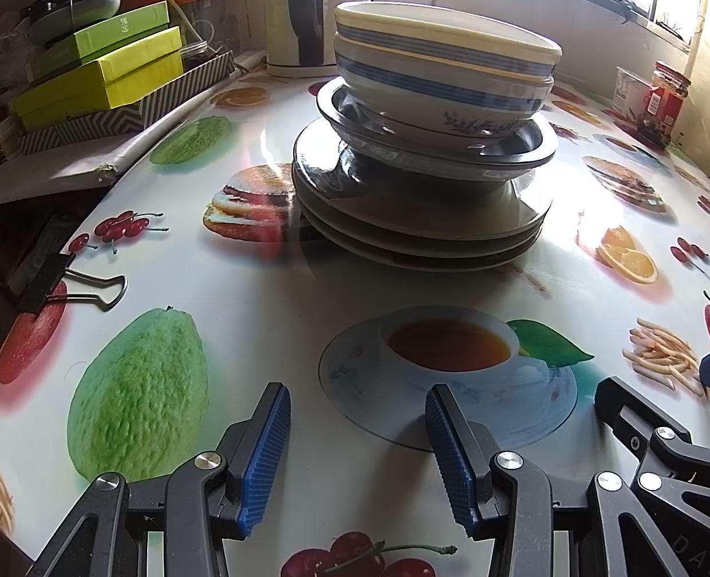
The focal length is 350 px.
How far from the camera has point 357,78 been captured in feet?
0.42

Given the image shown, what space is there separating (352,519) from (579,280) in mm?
165

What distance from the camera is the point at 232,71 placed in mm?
454

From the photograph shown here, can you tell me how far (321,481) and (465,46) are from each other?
0.530 ft

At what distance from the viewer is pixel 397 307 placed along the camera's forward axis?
6.12 inches

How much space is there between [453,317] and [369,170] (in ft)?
0.26

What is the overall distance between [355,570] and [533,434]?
83mm

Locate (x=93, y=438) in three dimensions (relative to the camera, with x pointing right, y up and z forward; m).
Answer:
(-0.112, -0.063, 0.109)

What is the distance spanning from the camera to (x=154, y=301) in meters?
0.16

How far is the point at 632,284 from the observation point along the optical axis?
0.17m

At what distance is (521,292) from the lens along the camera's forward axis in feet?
0.53

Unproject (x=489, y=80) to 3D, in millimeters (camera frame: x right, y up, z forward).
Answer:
(50, 79, 109)

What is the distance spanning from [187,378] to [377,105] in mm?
140

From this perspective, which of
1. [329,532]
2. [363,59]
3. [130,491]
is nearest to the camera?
[130,491]

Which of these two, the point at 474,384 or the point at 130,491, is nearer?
the point at 130,491

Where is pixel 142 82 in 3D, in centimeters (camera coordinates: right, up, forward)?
(-26.1, 25.9, 32.2)

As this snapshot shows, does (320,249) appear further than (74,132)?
No

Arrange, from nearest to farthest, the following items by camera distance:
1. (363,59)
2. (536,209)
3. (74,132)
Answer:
1. (363,59)
2. (536,209)
3. (74,132)

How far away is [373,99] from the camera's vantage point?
13.4 centimetres

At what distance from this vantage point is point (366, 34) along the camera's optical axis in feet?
0.36

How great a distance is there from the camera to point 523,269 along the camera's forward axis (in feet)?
0.56

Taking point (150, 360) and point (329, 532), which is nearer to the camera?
point (329, 532)

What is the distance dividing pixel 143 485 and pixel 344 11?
0.18m
